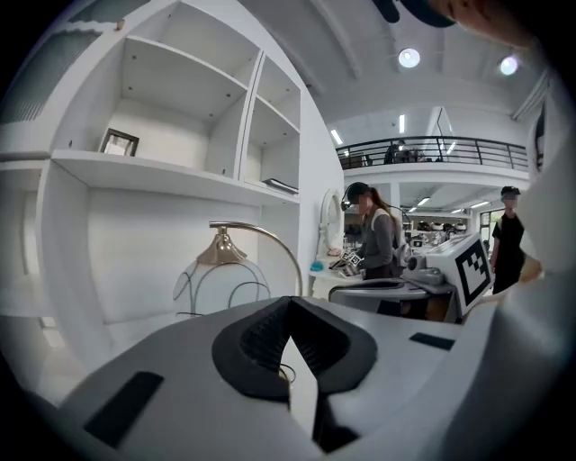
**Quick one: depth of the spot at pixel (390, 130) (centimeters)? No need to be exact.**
Looking through the camera, the spot at pixel (390, 130) is about 310 cm away.

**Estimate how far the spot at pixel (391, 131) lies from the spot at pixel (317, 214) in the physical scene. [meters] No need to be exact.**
The estimated distance from the spot at pixel (391, 131) to the spot at pixel (317, 214) is 4.55 m.

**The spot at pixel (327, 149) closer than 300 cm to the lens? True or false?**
True.

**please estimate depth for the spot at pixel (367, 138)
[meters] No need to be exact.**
Measured from the camera, the spot at pixel (367, 138) is 3.55 m away.

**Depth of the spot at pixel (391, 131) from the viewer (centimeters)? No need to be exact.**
Seen from the camera, the spot at pixel (391, 131) lies at a depth of 307 cm.

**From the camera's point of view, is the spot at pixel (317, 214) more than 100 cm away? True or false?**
True.

